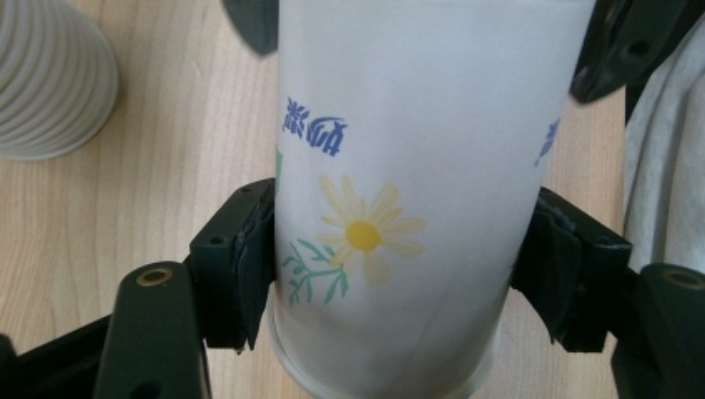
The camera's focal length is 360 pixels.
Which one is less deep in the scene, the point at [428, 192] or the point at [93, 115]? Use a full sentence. The nearer to the camera, of the point at [428, 192] and the point at [93, 115], is the point at [428, 192].
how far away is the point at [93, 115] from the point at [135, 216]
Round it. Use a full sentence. The actual distance between the point at [135, 216] and the point at [93, 115] is close to 5 centimeters.
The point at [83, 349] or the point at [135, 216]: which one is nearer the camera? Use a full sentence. Of the point at [83, 349] and the point at [135, 216], the camera is closer to the point at [83, 349].
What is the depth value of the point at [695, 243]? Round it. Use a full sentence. The z-distance from the camera to the point at [695, 243] is 15 centimeters.
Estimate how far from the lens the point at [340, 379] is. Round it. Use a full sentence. The point at [340, 379] has a depth from the camera of 8 centimeters.
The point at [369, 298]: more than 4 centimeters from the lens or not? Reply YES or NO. YES
